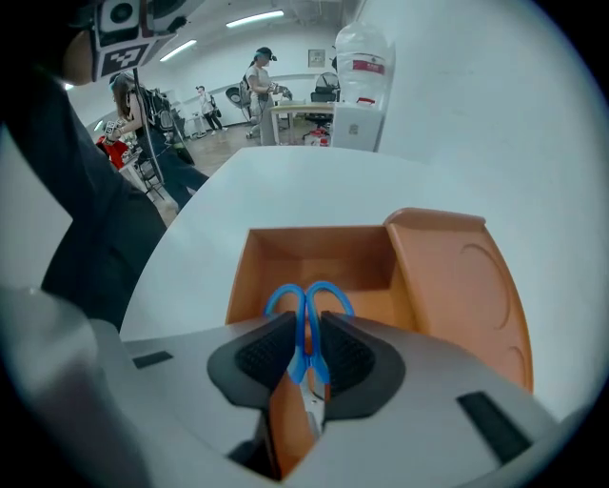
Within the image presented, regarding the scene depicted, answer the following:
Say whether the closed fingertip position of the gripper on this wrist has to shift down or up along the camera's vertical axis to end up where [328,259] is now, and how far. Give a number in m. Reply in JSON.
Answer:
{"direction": "up", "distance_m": 0.032}

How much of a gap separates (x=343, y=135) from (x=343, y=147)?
7.3 cm

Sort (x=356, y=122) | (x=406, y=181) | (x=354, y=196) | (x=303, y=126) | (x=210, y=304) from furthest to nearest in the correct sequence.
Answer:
1. (x=303, y=126)
2. (x=356, y=122)
3. (x=406, y=181)
4. (x=354, y=196)
5. (x=210, y=304)

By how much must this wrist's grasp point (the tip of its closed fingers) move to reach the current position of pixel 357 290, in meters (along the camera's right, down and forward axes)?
(0.064, -0.001, 0.042)

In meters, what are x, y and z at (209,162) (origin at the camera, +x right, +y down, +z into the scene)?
(-1.666, -1.394, 2.046)

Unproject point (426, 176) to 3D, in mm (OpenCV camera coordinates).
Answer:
(326, -177, 300)

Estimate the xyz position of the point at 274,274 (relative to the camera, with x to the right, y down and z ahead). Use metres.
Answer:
(-0.036, 0.036, 0.163)

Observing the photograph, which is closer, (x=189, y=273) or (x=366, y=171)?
(x=189, y=273)

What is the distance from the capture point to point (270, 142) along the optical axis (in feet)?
6.380

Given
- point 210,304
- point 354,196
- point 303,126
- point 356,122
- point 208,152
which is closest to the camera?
point 210,304

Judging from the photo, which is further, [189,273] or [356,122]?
[356,122]

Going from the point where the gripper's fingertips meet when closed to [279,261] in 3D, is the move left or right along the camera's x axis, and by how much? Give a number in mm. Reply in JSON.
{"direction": "left", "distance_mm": 25}

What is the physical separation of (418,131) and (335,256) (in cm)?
59.2

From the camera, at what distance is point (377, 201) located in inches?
9.11

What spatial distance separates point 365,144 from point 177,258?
1.019 m

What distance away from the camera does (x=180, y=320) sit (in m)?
0.124

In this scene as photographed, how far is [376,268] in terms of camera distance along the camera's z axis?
162 millimetres

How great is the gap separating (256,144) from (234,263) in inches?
121.48

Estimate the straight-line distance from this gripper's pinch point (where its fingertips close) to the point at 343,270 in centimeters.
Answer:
7.9

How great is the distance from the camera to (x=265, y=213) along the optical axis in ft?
0.704

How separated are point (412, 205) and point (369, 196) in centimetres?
8.8

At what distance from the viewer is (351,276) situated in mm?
158

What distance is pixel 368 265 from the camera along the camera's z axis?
0.165 meters

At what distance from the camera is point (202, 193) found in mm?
253

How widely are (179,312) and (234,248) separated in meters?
0.107

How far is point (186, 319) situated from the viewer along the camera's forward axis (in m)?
0.125

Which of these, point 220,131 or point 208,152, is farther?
point 220,131
